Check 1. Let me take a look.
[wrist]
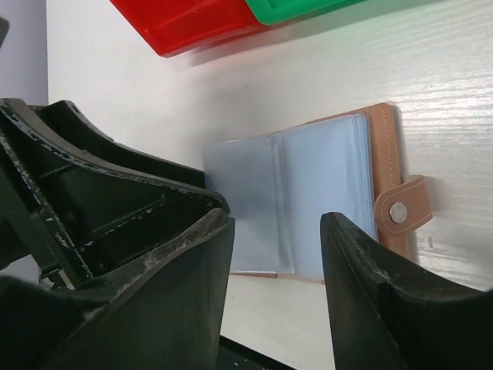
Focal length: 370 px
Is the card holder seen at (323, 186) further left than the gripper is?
No.

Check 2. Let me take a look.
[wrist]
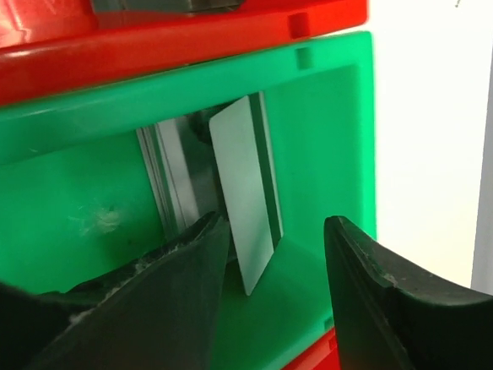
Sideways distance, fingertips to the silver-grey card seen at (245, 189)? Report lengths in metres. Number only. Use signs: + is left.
0.015

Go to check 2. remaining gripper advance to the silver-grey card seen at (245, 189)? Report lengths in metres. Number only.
0.025

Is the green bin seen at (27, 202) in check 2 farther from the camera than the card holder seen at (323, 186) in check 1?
No.

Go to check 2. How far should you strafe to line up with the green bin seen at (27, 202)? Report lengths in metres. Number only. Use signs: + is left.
0.098

